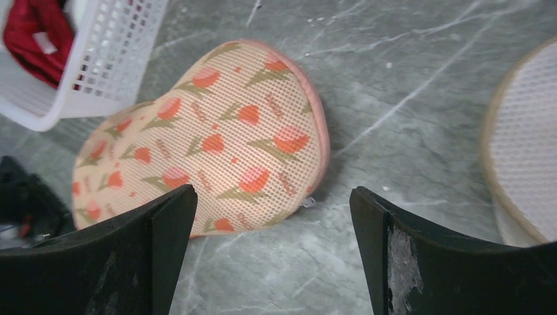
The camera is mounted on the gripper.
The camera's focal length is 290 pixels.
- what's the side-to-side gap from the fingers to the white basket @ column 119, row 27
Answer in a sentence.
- It comes to 171 mm to the left.
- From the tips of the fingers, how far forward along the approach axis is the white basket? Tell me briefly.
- About 216 mm along the axis.
